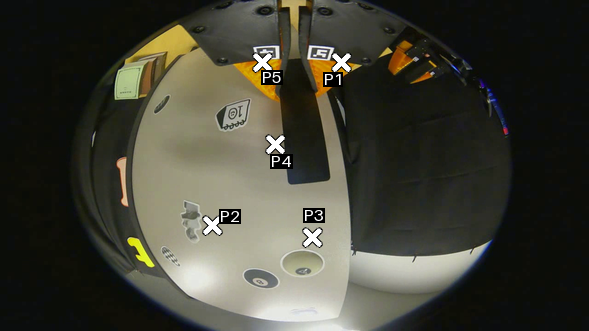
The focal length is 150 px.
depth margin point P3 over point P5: 64 mm
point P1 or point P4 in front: point P1
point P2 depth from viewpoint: 135 mm
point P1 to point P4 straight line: 103 mm
